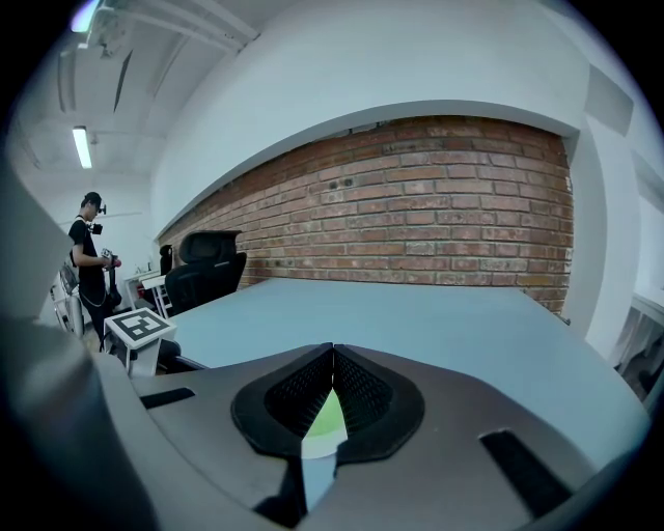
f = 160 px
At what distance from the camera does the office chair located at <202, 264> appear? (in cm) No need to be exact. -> 58
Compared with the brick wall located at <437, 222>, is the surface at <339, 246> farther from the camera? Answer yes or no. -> yes
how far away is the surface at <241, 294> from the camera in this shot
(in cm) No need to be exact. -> 64
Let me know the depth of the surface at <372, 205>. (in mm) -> 588
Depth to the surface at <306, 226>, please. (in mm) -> 731
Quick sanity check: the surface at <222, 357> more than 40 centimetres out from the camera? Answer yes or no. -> no
